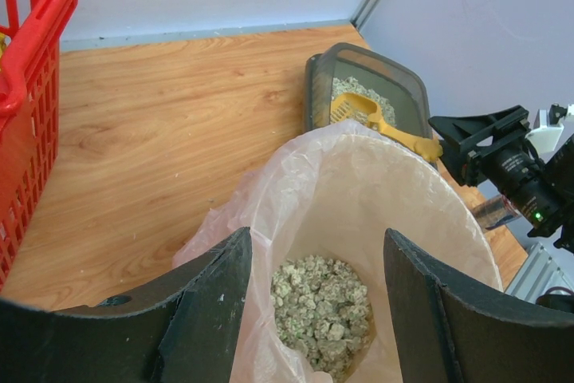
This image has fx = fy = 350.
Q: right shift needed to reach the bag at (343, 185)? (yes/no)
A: yes
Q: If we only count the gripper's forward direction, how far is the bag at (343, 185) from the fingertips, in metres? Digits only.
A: 0.159
